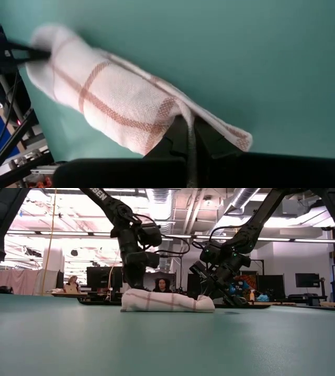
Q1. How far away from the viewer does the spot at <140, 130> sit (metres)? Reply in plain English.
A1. In this image, the depth of the spot at <140, 130> is roughly 0.117 m.

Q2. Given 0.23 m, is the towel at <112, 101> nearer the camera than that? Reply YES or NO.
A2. YES.

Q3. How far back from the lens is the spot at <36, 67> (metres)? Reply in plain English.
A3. Looking through the camera, the spot at <36, 67> is about 0.205 m away.

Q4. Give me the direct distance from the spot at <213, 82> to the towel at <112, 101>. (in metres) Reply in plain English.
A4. Measured point to point, the spot at <213, 82> and the towel at <112, 101> are 0.077 m apart.

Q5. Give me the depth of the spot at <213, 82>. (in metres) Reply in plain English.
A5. The spot at <213, 82> has a depth from the camera of 0.103 m.

